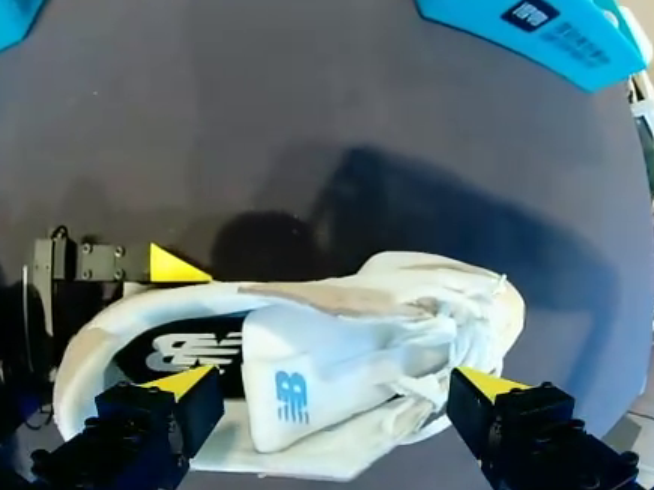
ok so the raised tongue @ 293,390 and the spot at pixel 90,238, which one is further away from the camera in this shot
spot at pixel 90,238
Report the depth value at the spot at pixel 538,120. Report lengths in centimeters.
29.5
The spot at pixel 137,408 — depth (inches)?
2.5
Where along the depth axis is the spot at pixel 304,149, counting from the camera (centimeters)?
21.7
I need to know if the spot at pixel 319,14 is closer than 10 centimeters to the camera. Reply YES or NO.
NO
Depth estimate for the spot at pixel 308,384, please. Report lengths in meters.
0.118
